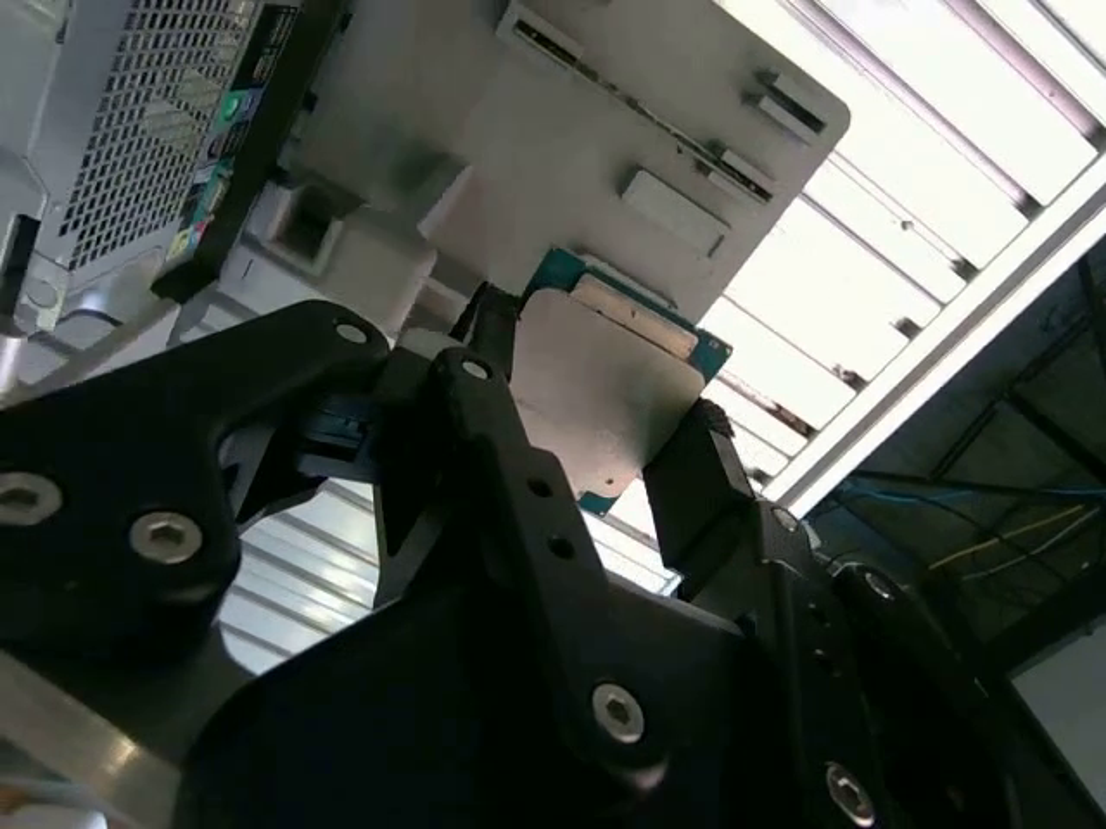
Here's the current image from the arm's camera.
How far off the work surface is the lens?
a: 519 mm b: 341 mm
b
